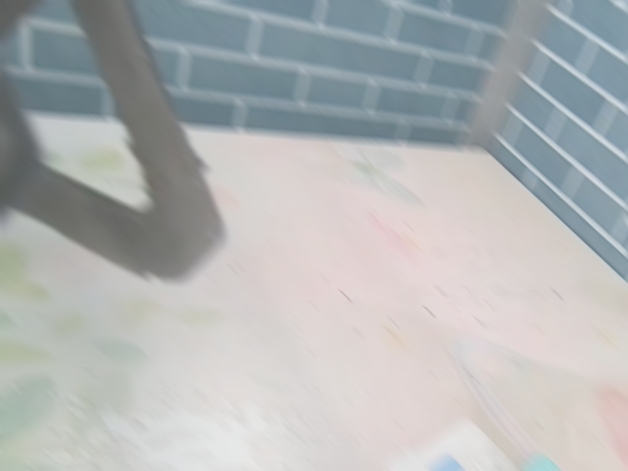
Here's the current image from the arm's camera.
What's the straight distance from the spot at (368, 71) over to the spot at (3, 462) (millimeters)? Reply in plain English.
From the spot at (368, 71) to the spot at (3, 462) it is 562mm.
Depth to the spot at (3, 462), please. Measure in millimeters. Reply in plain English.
The image puts the spot at (3, 462) at a depth of 297mm.
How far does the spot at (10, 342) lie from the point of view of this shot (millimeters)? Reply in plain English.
The estimated depth of the spot at (10, 342) from the camera is 355mm.
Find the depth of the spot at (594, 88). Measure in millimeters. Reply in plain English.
From the lens, the spot at (594, 88) is about 694mm away.
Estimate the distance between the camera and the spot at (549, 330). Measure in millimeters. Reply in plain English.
The z-distance from the camera to the spot at (549, 330) is 497mm.
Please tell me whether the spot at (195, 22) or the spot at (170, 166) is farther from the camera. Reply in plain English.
Given the spot at (195, 22) and the spot at (170, 166), the farther one from the lens is the spot at (195, 22).
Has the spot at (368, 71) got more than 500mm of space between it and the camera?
Yep
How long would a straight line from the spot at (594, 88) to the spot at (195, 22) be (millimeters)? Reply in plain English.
A string stretched from the spot at (594, 88) to the spot at (195, 22) would measure 449mm.
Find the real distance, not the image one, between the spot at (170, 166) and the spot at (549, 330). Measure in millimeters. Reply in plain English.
The segment joining the spot at (170, 166) and the spot at (549, 330) has a length of 446mm.
